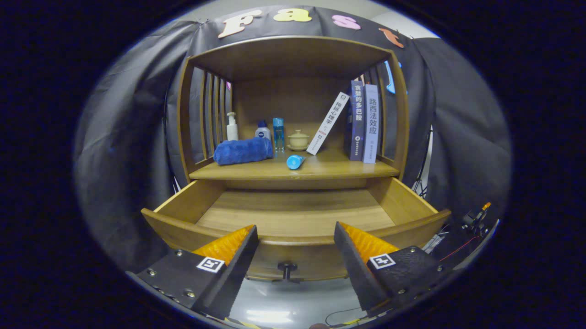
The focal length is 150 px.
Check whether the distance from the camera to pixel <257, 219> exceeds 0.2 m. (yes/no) Yes.
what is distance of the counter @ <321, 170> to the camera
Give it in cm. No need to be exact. About 35 cm.
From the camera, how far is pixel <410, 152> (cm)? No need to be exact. About 76 cm.
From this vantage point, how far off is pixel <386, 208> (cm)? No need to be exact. About 33 cm.
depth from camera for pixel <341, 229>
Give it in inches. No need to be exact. About 5 in.
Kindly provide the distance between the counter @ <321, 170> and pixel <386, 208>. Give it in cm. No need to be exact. About 22 cm.
